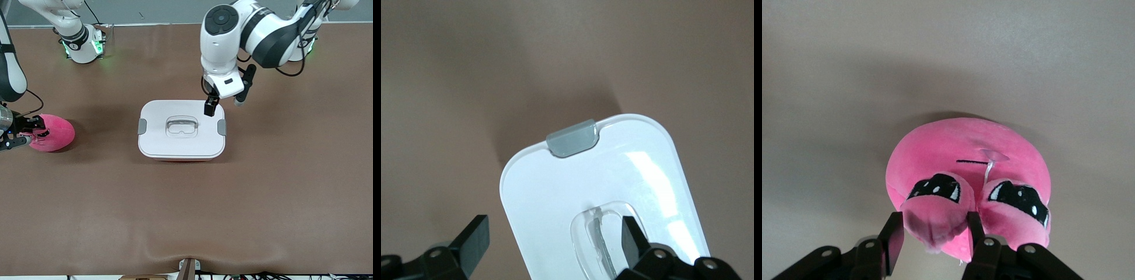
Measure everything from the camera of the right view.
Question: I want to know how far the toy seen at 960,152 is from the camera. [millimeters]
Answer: The toy seen at 960,152 sits about 224 mm away.

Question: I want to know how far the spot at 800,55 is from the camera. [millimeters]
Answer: The spot at 800,55 sits about 292 mm away.

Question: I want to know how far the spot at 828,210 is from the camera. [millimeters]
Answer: The spot at 828,210 sits about 380 mm away.

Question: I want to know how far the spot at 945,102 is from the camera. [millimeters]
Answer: The spot at 945,102 sits about 298 mm away.

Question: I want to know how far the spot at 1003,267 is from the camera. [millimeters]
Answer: The spot at 1003,267 sits about 104 mm away.

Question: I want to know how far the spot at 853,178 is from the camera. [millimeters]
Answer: The spot at 853,178 sits about 353 mm away.

